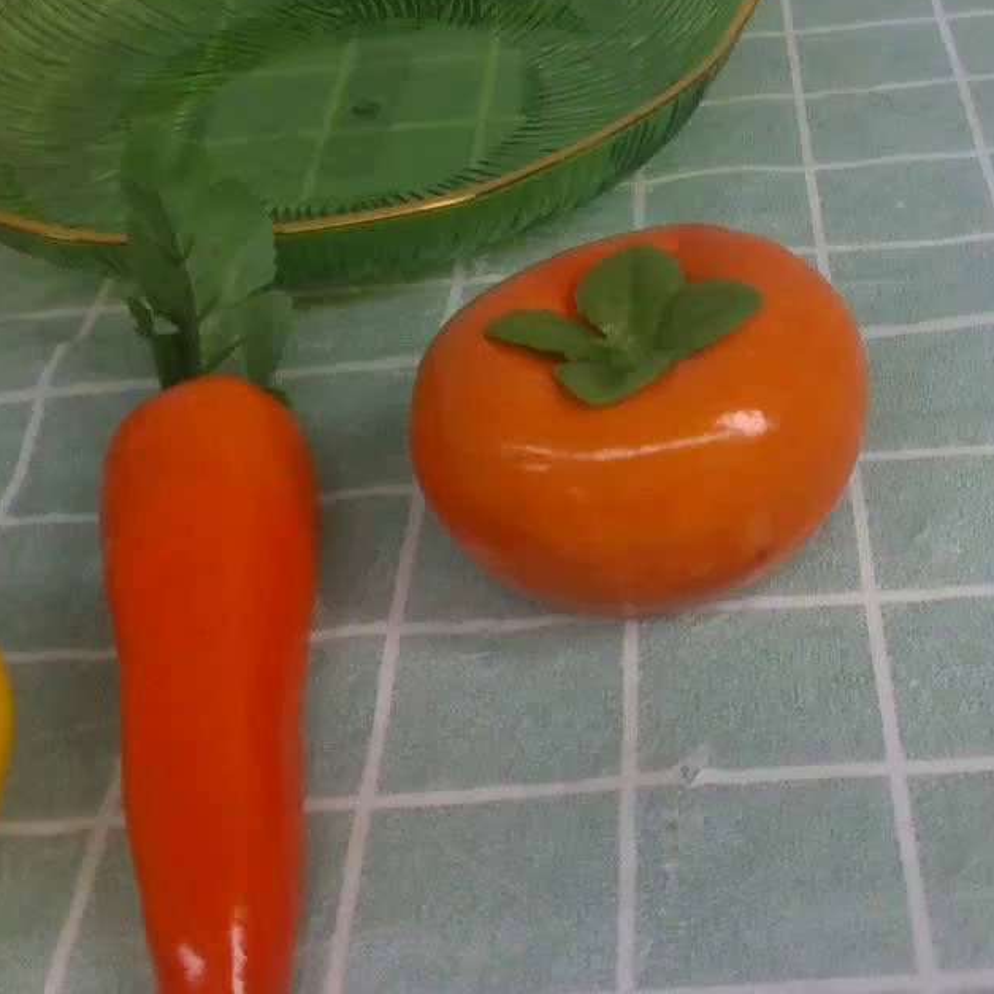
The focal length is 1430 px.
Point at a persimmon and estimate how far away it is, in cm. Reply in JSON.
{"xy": [634, 428], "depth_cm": 24.8}
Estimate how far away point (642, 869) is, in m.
0.242
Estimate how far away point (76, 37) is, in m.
0.457
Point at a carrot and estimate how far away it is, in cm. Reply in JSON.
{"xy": [213, 520], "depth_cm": 26.5}
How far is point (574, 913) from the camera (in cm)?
23.8
